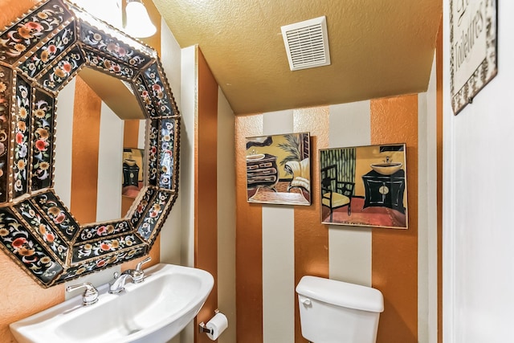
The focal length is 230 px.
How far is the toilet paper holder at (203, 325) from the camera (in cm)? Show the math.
Edge pixels: (215, 309), (207, 332)
True span: about 12.8 cm
Span in pixels = sqrt((215 - 207)^2 + (332 - 309)^2) = 24 px
Depth = focal length * true span / span in pixels = 230 * 12.8 / 24 = 122.7 cm
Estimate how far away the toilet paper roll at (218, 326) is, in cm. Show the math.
Edge pixels: (226, 316), (207, 335)
True span: about 14.5 cm
Span in pixels = sqrt((226 - 207)^2 + (335 - 316)^2) = 27 px
Depth = focal length * true span / span in pixels = 230 * 14.5 / 27 = 123.5 cm
